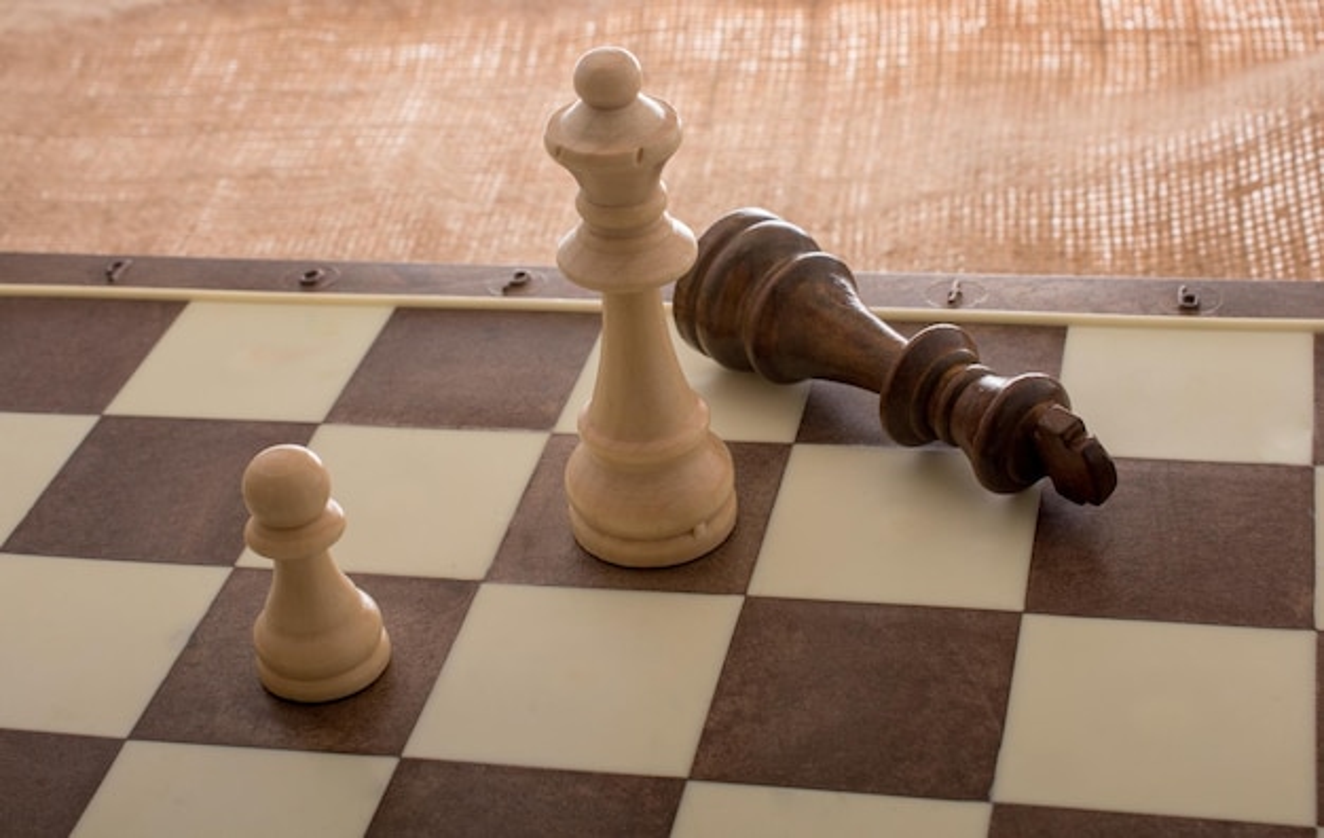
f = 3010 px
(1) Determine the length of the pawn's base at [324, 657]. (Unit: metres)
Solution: 0.019 metres.
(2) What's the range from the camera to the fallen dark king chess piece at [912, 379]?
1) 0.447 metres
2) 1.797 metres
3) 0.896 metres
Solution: 1)
